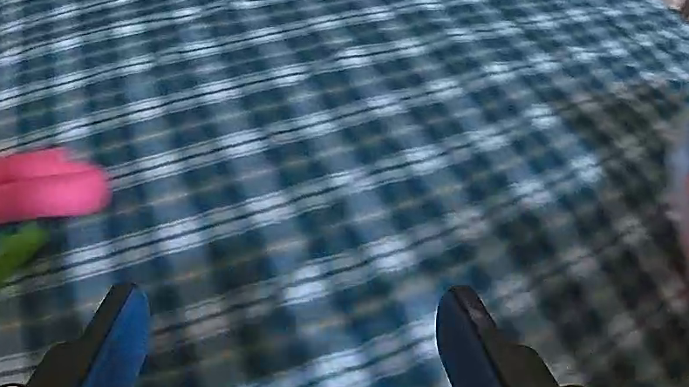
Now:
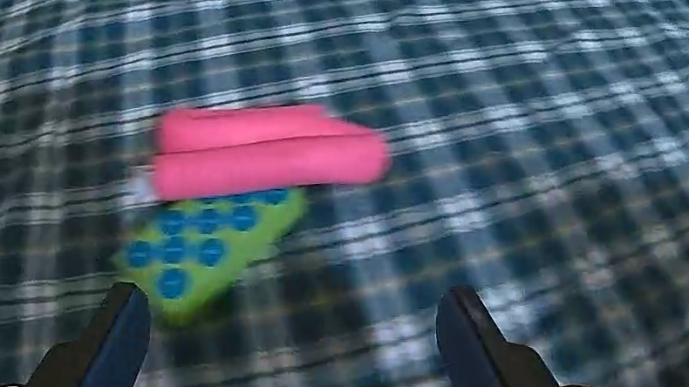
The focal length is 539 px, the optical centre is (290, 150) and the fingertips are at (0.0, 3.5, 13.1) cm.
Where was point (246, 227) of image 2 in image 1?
out of view
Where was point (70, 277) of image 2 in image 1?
out of view
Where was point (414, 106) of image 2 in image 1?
[154, 141]
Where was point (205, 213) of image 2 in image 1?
out of view
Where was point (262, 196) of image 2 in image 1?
[2, 229]
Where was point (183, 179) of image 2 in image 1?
out of view
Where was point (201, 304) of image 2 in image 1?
out of view
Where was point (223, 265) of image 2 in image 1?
out of view
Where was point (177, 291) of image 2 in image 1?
out of view
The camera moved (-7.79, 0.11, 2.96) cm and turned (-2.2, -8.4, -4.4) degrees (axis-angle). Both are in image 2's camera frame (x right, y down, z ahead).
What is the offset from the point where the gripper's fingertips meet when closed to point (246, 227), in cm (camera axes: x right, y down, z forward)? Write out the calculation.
Match in image 1: out of view, so can't triangulate
Estimated depth ≈ 16.9 cm
Right of the camera = (x − centre x) × depth ÷ focal length = (246 − 290) × 16.9 ÷ 539 = -1.4 cm
Down from the camera = (y − centre y) × depth ÷ focal length = (227 − 150) × 16.9 ÷ 539 = 2.4 cm
Offset = (right, down, depth) − fingertips = (-1.4, 2.4, 16.9) − (0.0, 3.5, 13.1) = (-1.4, -1.1, 3.8) cm
Between the fingers? no
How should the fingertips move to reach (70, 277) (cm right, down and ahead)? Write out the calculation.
Match in image 1: out of view, so can't triangulate
Estimated depth ≈ 17.2 cm
Right of the camera ≈ -7.6 cm
Down from the camera ≈ 4.4 cm
Offset = (right, down, depth) − fingertips = (-7.6, 4.4, 17.2) − (0.0, 3.5, 13.1) = (-7.6, 0.9, 4.1) cm
Between the fingers? no
